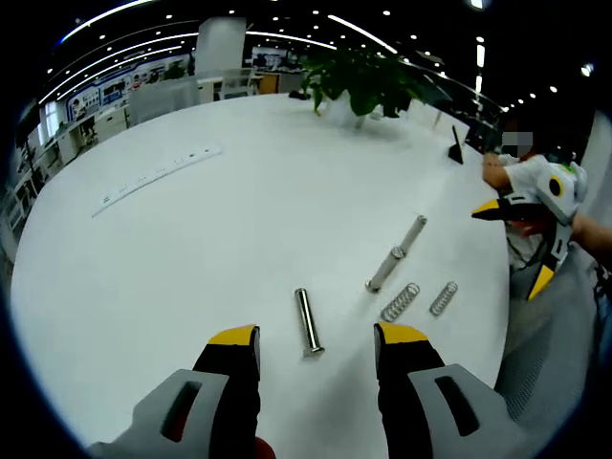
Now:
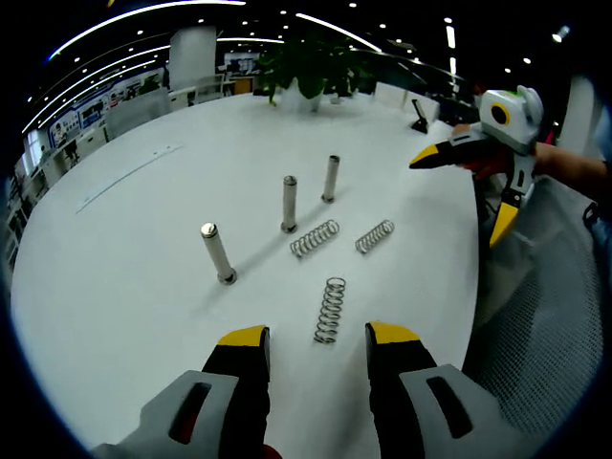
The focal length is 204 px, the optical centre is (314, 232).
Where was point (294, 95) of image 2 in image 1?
[341, 108]
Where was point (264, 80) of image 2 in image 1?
[307, 85]
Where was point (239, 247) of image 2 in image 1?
[325, 309]
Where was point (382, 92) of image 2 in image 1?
[415, 109]
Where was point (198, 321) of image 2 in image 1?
[293, 392]
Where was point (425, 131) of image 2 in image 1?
[460, 161]
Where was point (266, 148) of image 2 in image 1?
[324, 174]
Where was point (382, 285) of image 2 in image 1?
[446, 344]
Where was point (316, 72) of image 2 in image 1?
[372, 89]
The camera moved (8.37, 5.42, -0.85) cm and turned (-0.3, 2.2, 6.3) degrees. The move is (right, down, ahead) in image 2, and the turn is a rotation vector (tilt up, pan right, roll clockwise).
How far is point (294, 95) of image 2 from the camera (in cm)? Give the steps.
Match in image 1: (341, 108)
Lens distortion: too large to triangulate
Depth by eye ~ 54.3 cm
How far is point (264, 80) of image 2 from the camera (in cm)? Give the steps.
Match in image 1: (307, 85)
Lens distortion: too large to triangulate
Depth by eye ~ 56.3 cm
